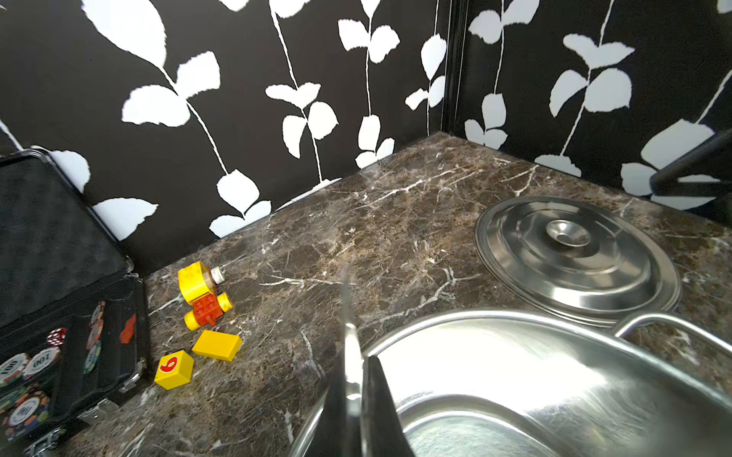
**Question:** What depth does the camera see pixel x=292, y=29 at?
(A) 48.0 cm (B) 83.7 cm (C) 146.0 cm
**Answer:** (A)

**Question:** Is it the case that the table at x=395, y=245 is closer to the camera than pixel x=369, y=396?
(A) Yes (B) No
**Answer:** (B)

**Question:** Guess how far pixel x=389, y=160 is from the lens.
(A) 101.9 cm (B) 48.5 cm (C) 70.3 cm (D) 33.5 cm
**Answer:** (C)

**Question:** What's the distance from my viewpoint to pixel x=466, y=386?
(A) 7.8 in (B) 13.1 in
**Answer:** (A)

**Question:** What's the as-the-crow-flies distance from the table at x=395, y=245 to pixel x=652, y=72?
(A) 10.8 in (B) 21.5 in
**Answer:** (B)

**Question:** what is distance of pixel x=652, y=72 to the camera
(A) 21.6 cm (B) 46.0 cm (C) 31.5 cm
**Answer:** (B)

